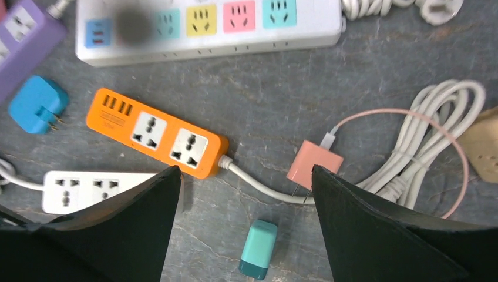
Work out how far the gripper fingertips are from the blue adapter at column 40, row 101.
1. 19.6 inches 2. 7.9 inches 3. 12.4 inches 4. 31.0 inches
3.
does the gripper's pointing line pass within 2 inches of the orange power strip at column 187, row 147
1. No 2. Yes
1.
Guess how far the white plug at column 75, row 189 is from the lens.
1. 11.1 inches 2. 24.1 inches
1.
Give the distance from the end effector fingertips to the pink socket cube at column 242, row 14.
1. 13.6 inches 2. 7.4 inches
2.
How far is the orange power strip in front of your fingers, counting only the direction they point?
1. 2.2 inches 2. 3.2 inches
2.
The white plug at column 75, row 189, relative to the gripper: left side or right side?
1. left 2. right
1.
